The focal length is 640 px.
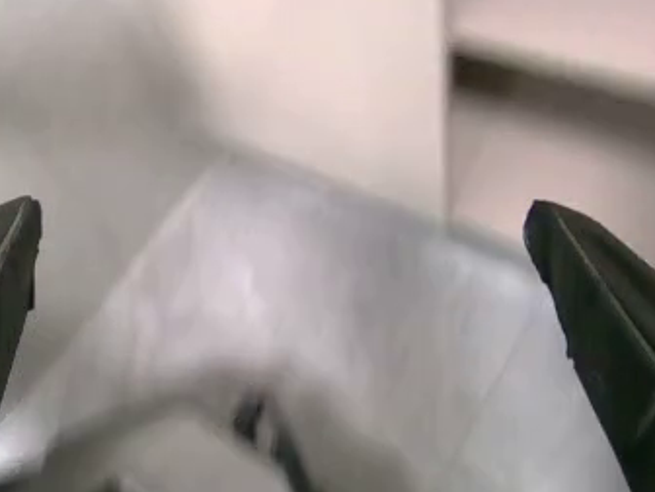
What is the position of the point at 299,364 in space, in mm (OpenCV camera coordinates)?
(-42, 164, 890)

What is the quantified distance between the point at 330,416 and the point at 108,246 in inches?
15.67

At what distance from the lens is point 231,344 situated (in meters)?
0.926

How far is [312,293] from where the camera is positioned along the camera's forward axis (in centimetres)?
93.0

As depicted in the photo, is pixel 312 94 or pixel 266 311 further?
pixel 266 311

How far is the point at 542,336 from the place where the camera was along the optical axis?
0.835 m

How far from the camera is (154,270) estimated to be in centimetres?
101.2

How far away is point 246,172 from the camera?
1.038 m

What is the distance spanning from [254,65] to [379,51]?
16.7cm

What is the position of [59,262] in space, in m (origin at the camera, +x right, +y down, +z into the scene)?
(-0.376, 0.024, 0.850)

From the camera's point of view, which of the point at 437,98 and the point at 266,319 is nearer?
the point at 437,98

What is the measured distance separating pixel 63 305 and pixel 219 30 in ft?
1.618

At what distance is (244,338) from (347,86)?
1.498ft

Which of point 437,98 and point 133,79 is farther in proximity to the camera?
point 133,79

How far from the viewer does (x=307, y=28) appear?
0.559 metres

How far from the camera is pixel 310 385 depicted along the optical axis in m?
0.871

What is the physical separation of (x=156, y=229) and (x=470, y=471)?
0.558 m

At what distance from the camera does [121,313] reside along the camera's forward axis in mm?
992

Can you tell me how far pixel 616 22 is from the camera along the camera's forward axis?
55.0 cm

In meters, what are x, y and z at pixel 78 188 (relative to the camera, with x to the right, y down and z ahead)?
(-0.330, -0.076, 0.807)

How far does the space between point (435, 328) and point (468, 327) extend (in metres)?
0.042
